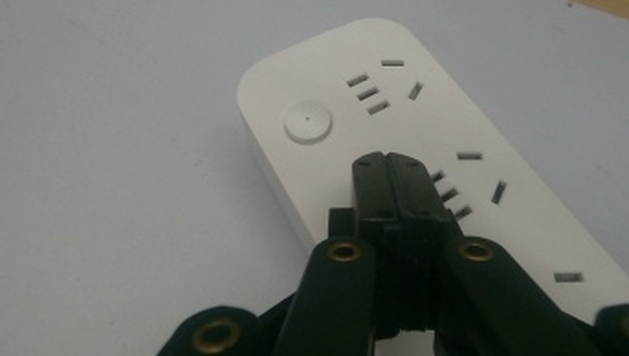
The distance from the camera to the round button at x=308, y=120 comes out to 0.122 metres.
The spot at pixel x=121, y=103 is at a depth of 0.167 metres.
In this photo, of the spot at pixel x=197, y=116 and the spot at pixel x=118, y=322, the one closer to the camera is the spot at pixel x=118, y=322.
